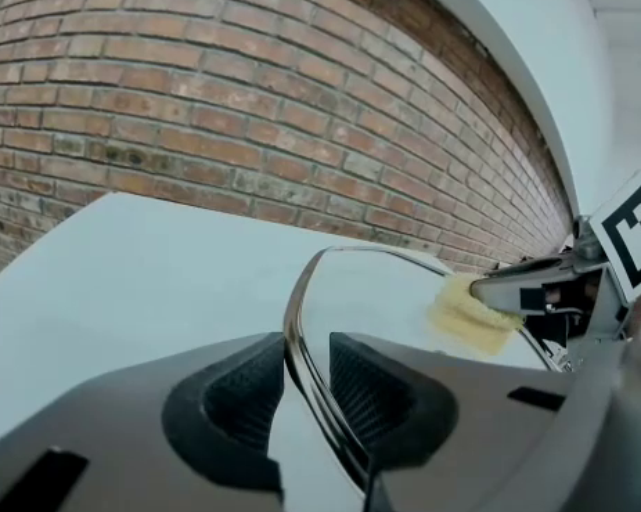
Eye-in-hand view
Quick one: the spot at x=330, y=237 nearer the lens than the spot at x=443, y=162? yes
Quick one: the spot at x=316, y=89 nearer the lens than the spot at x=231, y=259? no
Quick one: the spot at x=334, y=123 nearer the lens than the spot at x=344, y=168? yes
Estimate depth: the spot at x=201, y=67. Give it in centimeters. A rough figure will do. approximately 28 cm
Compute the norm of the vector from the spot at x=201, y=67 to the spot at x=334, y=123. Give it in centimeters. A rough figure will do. approximately 31 cm
